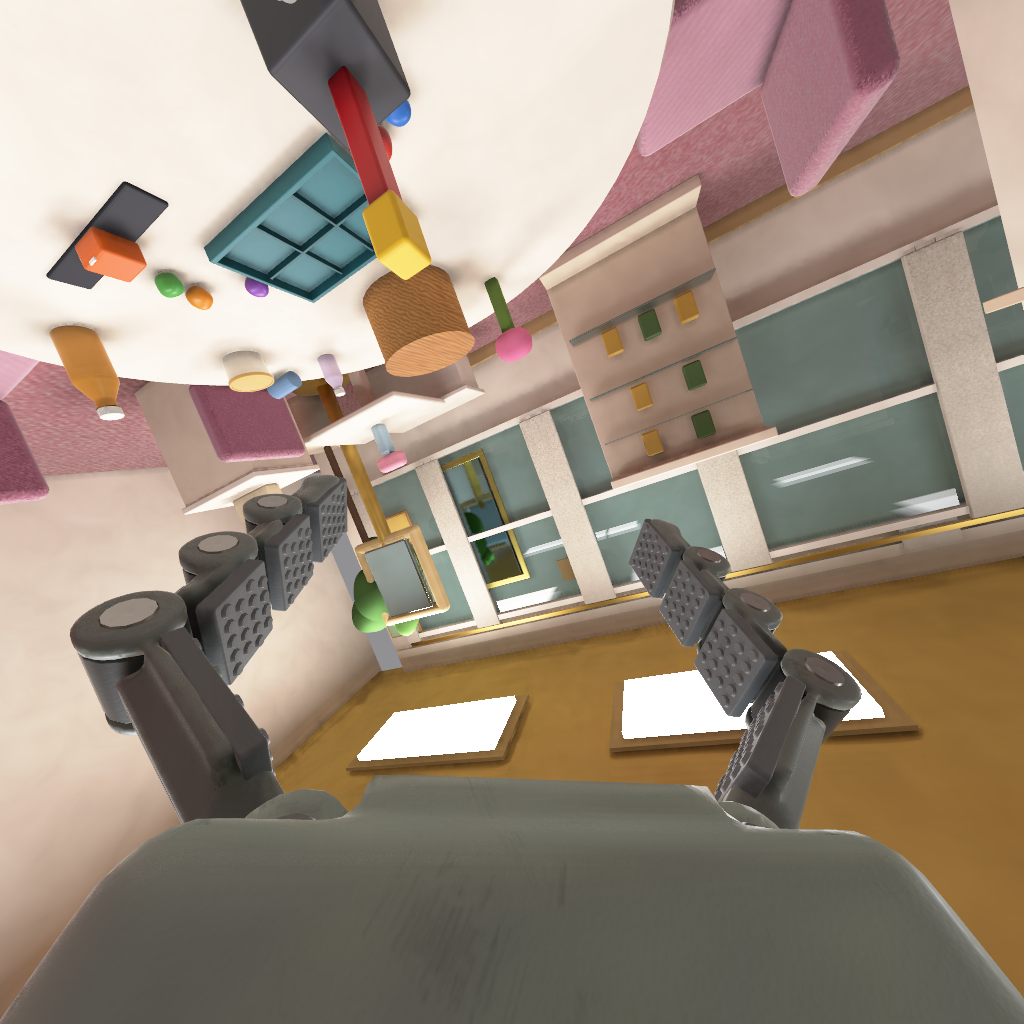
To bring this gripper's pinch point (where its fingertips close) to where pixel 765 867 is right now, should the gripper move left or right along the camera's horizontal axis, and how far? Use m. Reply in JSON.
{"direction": "right", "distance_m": 0.031}

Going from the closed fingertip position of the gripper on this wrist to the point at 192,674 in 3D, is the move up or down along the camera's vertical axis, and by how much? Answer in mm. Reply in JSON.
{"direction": "down", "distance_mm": 22}

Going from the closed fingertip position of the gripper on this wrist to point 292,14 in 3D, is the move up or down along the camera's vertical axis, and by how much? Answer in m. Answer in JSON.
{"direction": "up", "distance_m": 0.490}

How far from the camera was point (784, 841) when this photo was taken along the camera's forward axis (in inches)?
1.61

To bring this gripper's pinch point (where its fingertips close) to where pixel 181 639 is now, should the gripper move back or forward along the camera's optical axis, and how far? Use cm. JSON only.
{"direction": "back", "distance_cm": 8.4}

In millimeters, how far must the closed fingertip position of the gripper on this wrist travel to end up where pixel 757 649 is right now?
92

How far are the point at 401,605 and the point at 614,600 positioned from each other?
2085mm

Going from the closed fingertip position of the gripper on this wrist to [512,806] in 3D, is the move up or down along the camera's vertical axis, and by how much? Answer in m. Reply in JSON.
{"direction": "down", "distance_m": 0.029}

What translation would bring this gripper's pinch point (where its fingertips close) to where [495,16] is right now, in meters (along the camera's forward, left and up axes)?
(0.360, 0.017, 0.680)

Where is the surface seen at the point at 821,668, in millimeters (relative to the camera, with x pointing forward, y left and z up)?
(87, -72, -36)

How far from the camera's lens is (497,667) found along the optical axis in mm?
4228

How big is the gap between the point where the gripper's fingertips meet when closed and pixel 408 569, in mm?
3223

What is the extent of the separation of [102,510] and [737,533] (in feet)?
18.358

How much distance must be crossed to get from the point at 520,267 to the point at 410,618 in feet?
9.565

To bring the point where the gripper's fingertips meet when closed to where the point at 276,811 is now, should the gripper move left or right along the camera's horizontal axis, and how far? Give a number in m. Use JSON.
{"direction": "left", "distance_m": 0.024}

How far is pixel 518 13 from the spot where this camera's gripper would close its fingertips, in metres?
0.783

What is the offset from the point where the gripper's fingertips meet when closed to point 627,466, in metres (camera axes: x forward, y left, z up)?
(2.833, -0.925, 0.367)

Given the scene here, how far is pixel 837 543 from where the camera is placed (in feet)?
10.575

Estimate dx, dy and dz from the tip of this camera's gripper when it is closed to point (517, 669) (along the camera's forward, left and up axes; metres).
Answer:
(3.870, -0.064, -1.686)

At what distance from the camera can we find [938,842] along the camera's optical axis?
1479mm
